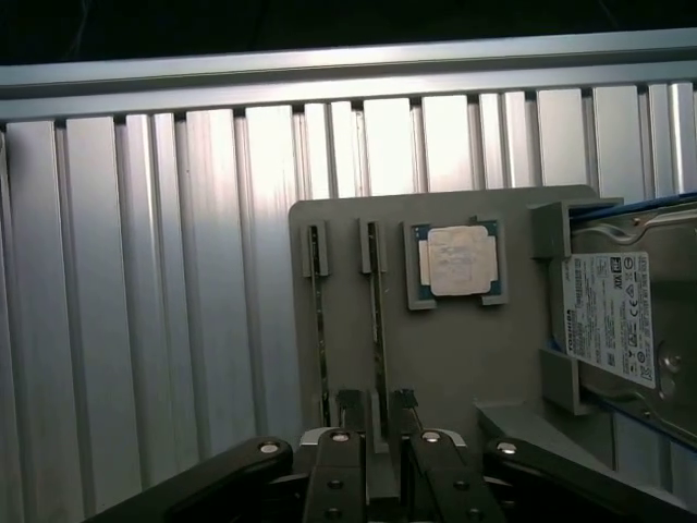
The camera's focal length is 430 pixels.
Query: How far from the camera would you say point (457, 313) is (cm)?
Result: I'd say 28.1 centimeters.
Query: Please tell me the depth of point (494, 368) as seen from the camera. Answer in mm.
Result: Roughly 283 millimeters.
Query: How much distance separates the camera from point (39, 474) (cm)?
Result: The camera is 28.3 centimeters from point (39, 474).
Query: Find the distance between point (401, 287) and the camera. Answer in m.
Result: Looks like 0.280 meters.
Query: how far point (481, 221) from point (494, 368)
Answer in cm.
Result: Around 9.7 centimeters, point to point.
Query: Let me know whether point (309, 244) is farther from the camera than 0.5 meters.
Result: no
